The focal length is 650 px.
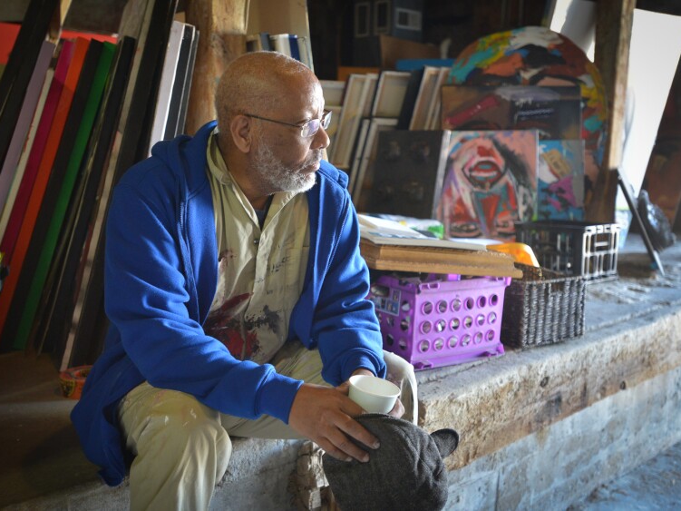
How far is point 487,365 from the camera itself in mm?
2560

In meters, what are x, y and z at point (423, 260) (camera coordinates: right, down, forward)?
(0.30, 0.02, 2.37)

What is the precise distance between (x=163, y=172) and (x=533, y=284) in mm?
1723

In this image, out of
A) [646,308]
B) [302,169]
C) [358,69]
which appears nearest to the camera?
[302,169]

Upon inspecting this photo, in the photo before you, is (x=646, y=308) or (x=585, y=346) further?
(x=646, y=308)

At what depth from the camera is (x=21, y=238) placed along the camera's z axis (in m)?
2.66

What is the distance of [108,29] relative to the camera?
480 cm

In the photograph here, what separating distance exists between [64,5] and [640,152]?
4.62 meters

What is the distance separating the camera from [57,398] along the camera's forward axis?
2.15m

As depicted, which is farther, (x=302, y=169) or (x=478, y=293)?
(x=478, y=293)

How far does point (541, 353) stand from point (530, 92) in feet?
7.70

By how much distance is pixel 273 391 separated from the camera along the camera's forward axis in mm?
1406

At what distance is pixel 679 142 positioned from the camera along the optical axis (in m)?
7.35

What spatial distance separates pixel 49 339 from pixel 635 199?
4299 mm

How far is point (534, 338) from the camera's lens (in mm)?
2789

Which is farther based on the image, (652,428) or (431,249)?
(652,428)

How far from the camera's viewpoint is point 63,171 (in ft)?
8.71

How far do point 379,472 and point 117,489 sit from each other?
0.72 m

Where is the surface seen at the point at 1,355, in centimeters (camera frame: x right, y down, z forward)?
(-139, 41, 260)

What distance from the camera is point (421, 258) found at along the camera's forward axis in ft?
7.79

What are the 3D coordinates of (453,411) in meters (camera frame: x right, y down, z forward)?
(0.40, 0.55, 2.28)

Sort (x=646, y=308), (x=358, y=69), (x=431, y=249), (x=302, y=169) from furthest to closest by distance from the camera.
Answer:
(x=358, y=69) > (x=646, y=308) > (x=431, y=249) > (x=302, y=169)

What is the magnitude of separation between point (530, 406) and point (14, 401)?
1.92 metres
